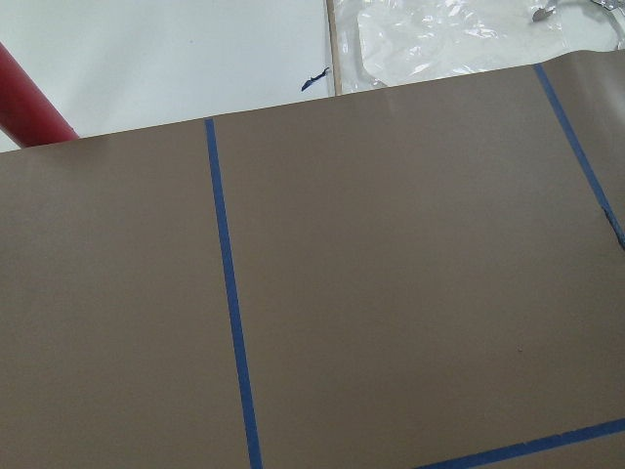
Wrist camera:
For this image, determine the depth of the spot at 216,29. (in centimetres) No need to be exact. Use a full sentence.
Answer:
Looking through the camera, the spot at 216,29 is about 70 centimetres away.
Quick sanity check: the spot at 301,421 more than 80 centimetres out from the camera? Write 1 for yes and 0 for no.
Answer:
0
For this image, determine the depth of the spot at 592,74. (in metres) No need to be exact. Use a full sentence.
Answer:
Measured from the camera, the spot at 592,74 is 0.55 metres away.
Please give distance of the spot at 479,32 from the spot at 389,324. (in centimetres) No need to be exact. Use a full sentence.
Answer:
The distance separating the spot at 479,32 and the spot at 389,324 is roughly 52 centimetres.
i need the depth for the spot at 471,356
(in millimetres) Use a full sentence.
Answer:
The spot at 471,356 has a depth from the camera of 427 millimetres.
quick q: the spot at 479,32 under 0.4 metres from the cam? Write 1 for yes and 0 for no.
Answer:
0
